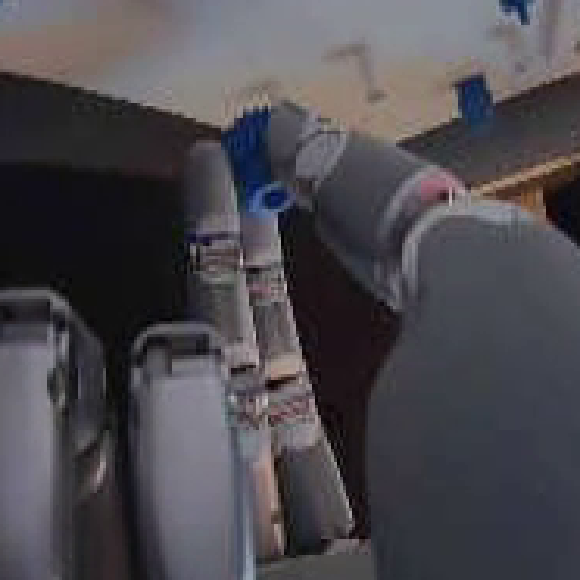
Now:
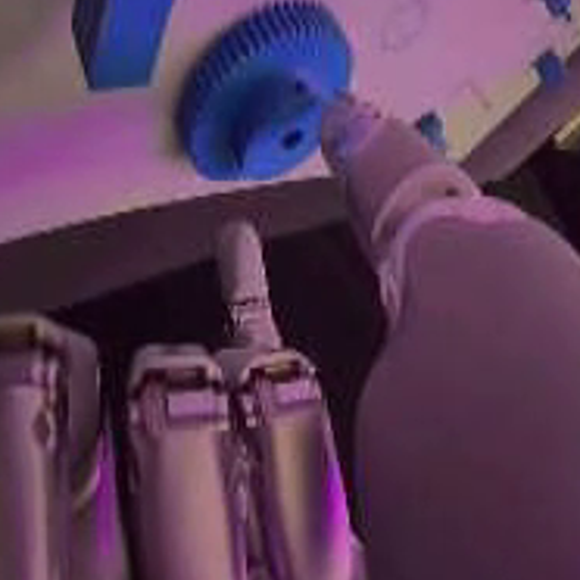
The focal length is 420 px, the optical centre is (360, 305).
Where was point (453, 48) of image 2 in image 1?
out of view
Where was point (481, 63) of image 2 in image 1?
[385, 34]
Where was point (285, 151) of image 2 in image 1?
out of view
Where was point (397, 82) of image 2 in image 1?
out of view
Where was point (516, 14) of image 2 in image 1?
out of view
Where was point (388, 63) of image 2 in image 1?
out of view
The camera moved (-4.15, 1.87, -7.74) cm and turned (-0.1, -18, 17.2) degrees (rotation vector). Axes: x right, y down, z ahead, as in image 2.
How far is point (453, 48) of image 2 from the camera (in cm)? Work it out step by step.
In image 1: out of view, so can't triangulate
Depth by eye ≈ 19.8 cm
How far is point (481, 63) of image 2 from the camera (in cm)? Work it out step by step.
In image 1: (385, 34)
Lens distortion: too large to triangulate
Depth by eye ≈ 23.8 cm
